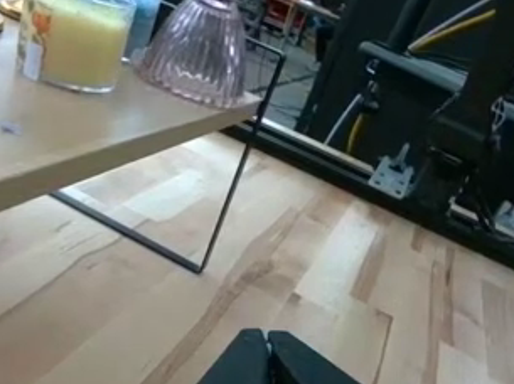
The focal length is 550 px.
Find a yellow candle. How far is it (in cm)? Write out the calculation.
Location: (74, 16)
Edge pixels: (22, 21), (124, 44)
Apparent size = √((124 − 22)² + (44 − 21)²) = 105 px
Physical size ≈ 4.7 cm
Depth = focal length × physical size / apparent size = 550 × 4.7 / 105 = 24.6 cm
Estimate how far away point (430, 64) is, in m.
1.175
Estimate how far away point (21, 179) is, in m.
0.180
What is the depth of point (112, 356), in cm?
28.6
